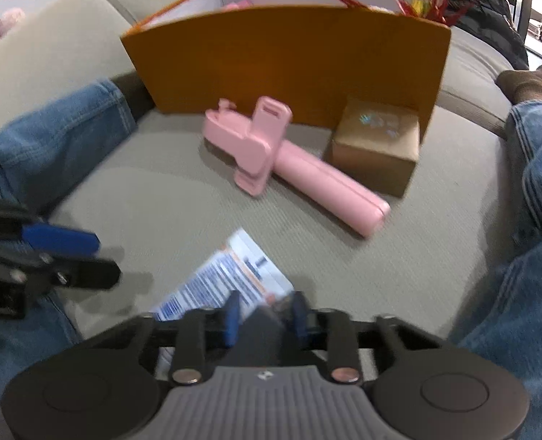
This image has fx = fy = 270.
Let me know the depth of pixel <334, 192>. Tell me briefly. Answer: I'd estimate 16.4 cm.
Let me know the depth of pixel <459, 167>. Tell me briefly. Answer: I'd estimate 19.0 cm.
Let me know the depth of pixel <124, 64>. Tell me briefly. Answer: I'd estimate 34.1 cm.
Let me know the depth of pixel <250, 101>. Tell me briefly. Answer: I'd estimate 22.6 cm.
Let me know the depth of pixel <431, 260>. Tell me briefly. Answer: I'd estimate 15.5 cm.
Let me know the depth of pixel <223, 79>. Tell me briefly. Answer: I'd estimate 21.4 cm.
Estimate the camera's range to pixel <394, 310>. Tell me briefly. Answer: It's 14.4 cm away.
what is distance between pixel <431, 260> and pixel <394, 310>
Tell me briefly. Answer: roughly 4.4 cm
